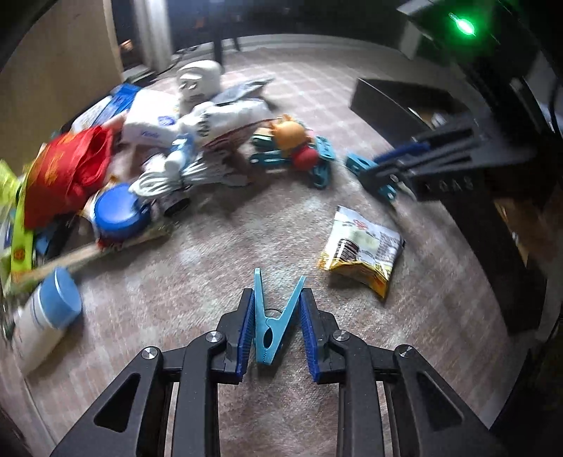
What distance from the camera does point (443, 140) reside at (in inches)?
4.92

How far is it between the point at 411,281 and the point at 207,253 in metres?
0.149

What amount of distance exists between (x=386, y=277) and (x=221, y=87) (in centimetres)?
29.9

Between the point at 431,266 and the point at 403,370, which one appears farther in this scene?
the point at 431,266

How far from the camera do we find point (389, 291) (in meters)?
0.134

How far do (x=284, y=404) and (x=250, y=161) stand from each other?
179mm

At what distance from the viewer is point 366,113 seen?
0.701 ft

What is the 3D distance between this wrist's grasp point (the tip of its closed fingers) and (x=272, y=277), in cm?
1.1

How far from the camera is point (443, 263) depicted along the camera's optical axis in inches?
5.75

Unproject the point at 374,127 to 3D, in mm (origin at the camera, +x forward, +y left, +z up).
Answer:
(214, -115, 132)

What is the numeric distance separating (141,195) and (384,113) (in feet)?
0.807

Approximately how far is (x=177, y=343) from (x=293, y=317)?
0.074 m

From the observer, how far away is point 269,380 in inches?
4.18

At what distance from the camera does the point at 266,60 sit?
294 millimetres

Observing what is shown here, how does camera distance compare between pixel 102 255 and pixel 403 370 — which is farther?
pixel 102 255

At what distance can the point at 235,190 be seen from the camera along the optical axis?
0.160m

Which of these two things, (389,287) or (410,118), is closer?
(389,287)

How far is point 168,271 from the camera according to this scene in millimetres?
130

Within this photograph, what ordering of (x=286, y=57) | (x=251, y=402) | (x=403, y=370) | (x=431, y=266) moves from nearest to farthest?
(x=403, y=370)
(x=251, y=402)
(x=431, y=266)
(x=286, y=57)

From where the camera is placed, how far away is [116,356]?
0.326 ft

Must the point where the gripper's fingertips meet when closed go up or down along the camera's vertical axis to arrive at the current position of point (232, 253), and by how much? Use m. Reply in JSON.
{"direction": "up", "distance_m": 0.025}

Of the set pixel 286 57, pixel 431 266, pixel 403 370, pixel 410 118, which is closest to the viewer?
pixel 403 370

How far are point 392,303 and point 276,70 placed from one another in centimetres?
35.8

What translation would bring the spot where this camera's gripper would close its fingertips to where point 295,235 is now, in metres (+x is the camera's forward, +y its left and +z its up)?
(0.017, -0.012, 0.037)

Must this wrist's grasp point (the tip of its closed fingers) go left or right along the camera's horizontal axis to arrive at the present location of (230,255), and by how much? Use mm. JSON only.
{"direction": "left", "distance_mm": 31}

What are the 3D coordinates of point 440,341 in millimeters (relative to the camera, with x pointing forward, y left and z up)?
(118, -126, -80)

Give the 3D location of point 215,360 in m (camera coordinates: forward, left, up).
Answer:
(0.067, 0.023, -0.044)
